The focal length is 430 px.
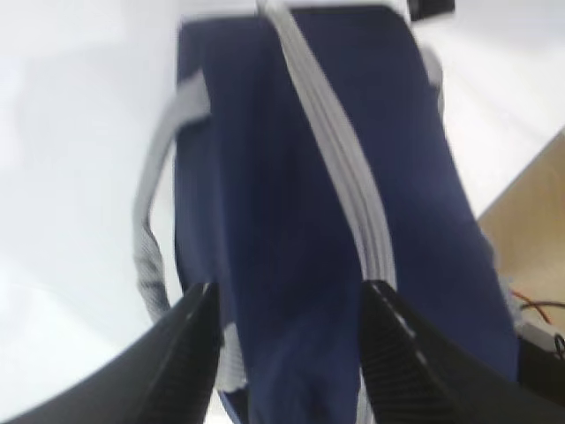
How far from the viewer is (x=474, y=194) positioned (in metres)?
0.412

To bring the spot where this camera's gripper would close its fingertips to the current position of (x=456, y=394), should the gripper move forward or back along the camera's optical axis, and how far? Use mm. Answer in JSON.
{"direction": "back", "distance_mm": 52}

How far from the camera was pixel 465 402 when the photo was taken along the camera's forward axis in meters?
0.065

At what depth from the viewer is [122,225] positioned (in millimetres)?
363

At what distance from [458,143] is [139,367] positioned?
40.2 cm

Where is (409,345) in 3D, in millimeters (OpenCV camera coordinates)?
(24, 28, 84)

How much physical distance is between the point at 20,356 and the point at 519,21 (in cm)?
54.7

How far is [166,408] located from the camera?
0.234 feet

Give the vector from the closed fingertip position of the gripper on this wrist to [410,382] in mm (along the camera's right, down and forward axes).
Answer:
(21, -2, -40)

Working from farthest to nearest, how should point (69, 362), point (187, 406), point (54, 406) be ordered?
point (69, 362)
point (187, 406)
point (54, 406)

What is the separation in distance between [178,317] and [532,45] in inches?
18.97

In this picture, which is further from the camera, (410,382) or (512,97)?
(512,97)

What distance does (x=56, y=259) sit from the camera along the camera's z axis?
35.3 cm

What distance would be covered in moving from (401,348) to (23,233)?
13.98 inches

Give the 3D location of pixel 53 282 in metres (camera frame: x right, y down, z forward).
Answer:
(-0.183, 0.067, 0.349)

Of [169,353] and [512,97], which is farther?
[512,97]

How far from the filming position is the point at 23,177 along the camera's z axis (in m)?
0.362

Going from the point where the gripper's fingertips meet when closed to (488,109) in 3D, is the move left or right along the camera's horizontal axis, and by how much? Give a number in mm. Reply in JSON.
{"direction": "right", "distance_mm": 198}

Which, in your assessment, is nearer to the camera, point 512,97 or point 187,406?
point 187,406

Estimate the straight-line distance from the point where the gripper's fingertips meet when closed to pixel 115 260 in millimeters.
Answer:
276

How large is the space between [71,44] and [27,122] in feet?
0.253

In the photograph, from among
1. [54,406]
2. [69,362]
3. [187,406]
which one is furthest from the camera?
[69,362]

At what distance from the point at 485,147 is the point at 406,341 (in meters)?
0.384

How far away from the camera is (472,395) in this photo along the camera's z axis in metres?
0.068

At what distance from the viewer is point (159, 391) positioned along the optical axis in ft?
0.228

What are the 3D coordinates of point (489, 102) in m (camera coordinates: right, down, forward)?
(0.203, -0.093, 0.430)

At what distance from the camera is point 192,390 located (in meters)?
0.090
